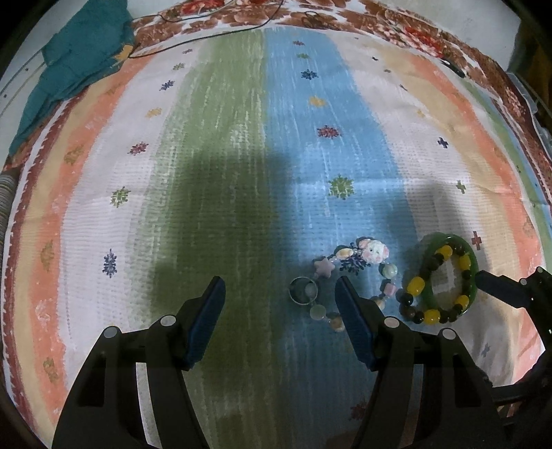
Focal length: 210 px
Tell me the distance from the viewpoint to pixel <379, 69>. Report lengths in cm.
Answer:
23.8
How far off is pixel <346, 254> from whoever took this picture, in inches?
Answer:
5.5
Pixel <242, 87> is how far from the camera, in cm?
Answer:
20.1
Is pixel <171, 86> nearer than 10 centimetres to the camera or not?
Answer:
no
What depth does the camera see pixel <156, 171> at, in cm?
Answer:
15.8
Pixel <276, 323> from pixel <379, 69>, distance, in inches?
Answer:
14.5
